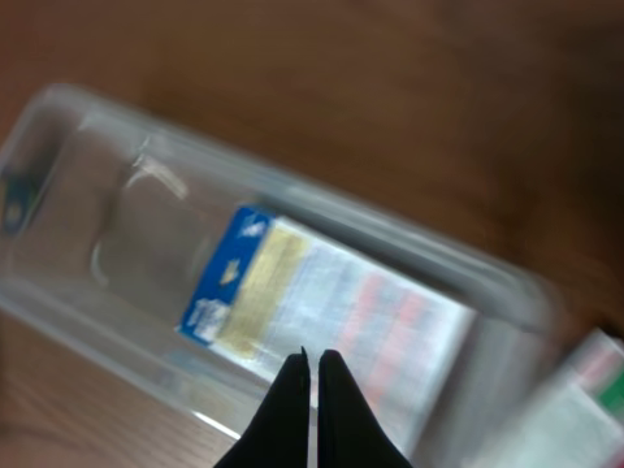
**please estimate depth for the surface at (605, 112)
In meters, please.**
I'd estimate 0.300 m.

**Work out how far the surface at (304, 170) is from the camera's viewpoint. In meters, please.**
0.329 m.

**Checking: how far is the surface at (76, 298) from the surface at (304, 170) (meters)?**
Approximately 0.213 m.

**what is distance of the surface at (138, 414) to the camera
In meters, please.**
Its depth is about 0.318 m.

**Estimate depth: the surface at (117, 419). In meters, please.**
Its depth is about 0.320 m.

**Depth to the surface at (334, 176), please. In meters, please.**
The surface at (334, 176) sits about 0.325 m away.

